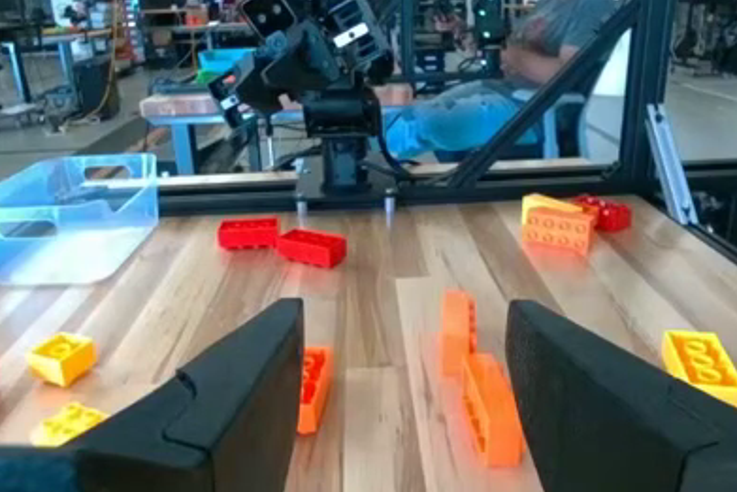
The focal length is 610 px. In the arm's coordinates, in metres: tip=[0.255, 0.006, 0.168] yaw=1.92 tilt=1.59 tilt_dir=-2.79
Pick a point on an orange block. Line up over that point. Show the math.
Orange block: at (489, 396)
Where the gripper would land: below the image
Error right in the image ≈ 0.054 m
Error up in the image ≈ 0.205 m
Image right, in the arm's axes = (cos(yaw), sin(yaw)) = (cos(1.92), sin(1.92)) = (-0.342, 0.940)
Image up, in the arm's axes = (-sin(yaw), cos(yaw)) = (-0.940, -0.342)
Move = error right × image right + error up × image up = 0.054 × (-0.342, 0.940) + 0.205 × (-0.940, -0.342) = (-0.211, -0.019) m
New position = tip + move = (0.255, 0.006) + (-0.211, -0.019) = (0.044, -0.013) m
Length of the move = √((-0.211)² + (-0.019)²) = 0.212 m
Lined up already (within 0.02 m)? 0.212 ≥ 0.02, so no
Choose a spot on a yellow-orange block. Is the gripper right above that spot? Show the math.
Yellow-orange block: at (698, 360)
Where the gripper would land: below the image
Error right in the image ≈ 0.195 m
Error up in the image ≈ 0.242 m
Image right, in the arm's axes = (cos(yaw), sin(yaw)) = (cos(1.92), sin(1.92)) = (-0.342, 0.940)
Image up, in the arm's axes = (-sin(yaw), cos(yaw)) = (-0.940, -0.342)
Move = error right × image right + error up × image up = 0.195 × (-0.342, 0.940) + 0.242 × (-0.940, -0.342) = (-0.294, 0.101) m
New position = tip + move = (0.255, 0.006) + (-0.294, 0.101) = (-0.039, 0.107) m
Length of the move = √((-0.294)² + 0.101²) = 0.311 m
Lined up (within 0.02 m)? 0.311 ≥ 0.02, so no
